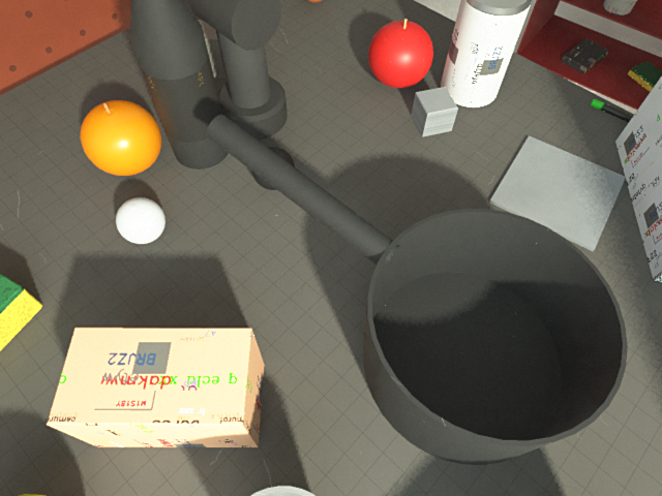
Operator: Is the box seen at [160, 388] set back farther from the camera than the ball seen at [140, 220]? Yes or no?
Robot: No
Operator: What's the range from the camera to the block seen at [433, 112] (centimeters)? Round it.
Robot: 51 cm
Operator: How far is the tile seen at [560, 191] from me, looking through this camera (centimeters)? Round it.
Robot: 50 cm
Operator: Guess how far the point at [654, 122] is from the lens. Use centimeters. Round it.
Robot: 47 cm
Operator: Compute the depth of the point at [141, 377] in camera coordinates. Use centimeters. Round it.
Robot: 32 cm
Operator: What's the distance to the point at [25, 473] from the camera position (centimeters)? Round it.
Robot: 36 cm
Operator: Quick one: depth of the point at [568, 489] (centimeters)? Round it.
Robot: 36 cm
